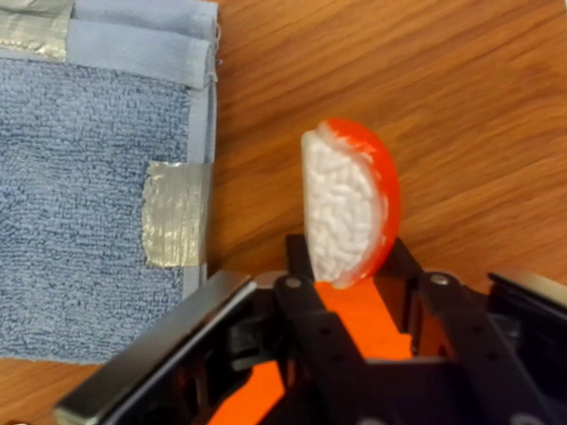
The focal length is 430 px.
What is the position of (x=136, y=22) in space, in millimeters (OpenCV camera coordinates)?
(-58, -75, 170)

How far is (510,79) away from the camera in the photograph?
0.203 meters

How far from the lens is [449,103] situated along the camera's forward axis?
205mm

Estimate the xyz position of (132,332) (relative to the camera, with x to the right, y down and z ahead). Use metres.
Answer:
(-0.071, 0.056, 0.201)

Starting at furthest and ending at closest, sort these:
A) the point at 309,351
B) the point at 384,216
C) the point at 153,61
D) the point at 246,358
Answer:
the point at 153,61
the point at 384,216
the point at 246,358
the point at 309,351

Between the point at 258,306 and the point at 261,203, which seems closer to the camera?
the point at 258,306

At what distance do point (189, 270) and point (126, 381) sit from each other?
0.385 ft

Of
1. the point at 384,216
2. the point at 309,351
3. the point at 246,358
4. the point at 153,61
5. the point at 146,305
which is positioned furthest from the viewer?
the point at 146,305

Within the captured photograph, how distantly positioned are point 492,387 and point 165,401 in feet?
0.200

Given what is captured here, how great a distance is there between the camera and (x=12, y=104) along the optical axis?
0.175m

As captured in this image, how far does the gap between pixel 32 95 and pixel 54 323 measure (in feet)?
0.341

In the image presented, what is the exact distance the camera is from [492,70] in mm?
201

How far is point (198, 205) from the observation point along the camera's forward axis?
0.196 meters

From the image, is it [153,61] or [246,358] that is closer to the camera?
[246,358]

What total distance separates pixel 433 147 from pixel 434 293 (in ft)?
0.353

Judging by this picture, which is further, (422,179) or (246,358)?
(422,179)

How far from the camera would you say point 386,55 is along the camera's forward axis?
197mm

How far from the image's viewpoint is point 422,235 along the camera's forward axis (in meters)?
0.224

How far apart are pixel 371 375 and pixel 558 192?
0.187 meters

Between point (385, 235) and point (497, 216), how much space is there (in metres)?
0.110

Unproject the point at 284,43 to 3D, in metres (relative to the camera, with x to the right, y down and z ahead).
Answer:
(0.000, -0.075, 0.193)

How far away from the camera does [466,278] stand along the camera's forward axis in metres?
0.233

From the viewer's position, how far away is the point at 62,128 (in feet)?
0.584
